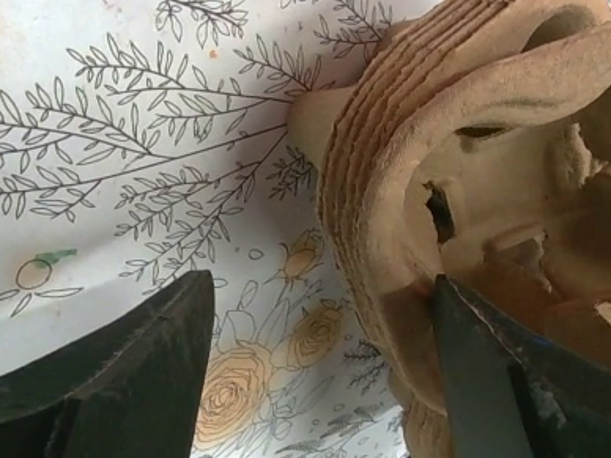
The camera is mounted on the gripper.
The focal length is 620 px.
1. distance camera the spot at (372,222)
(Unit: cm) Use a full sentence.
The spot at (372,222) has a depth from the camera of 13.4 centimetres.
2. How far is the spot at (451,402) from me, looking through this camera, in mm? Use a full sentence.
The spot at (451,402) is at a depth of 124 millimetres.
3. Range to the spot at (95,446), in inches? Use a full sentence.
The camera is separated from the spot at (95,446) by 3.0 inches.
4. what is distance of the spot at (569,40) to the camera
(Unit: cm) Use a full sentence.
The camera is separated from the spot at (569,40) by 12.7 centimetres.
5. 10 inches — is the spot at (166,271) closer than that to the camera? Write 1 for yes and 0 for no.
1
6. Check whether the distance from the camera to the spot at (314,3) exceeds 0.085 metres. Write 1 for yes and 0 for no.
1
